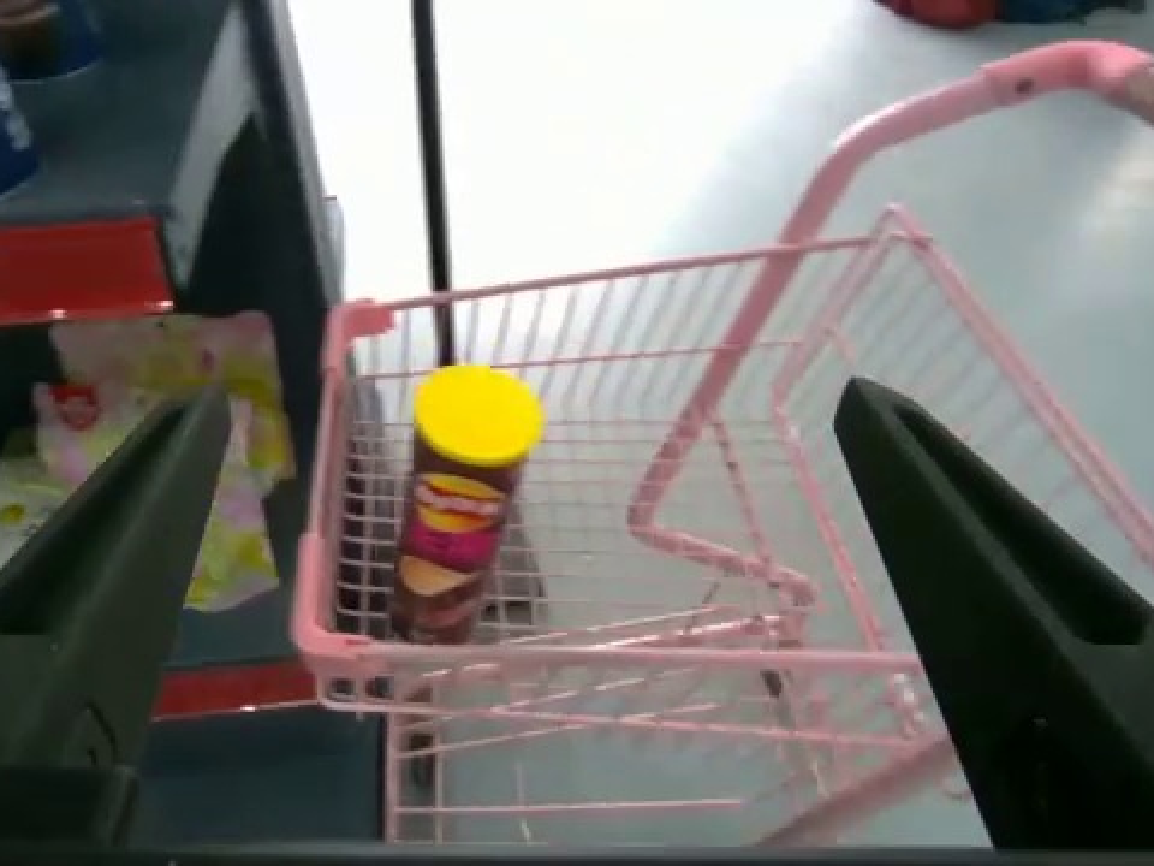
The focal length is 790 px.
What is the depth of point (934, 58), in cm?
271.2
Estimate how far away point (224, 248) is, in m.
0.629
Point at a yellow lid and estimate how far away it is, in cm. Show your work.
Position in the image: (479, 422)
Endpoints: (414, 416), (542, 416)
Size in the image = 542 - 414 = 128 px
Physical size ≈ 6.6 cm
Depth = focal length × physical size / size in the image = 790 × 6.6 / 128 = 40.7 cm
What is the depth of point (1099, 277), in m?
1.944
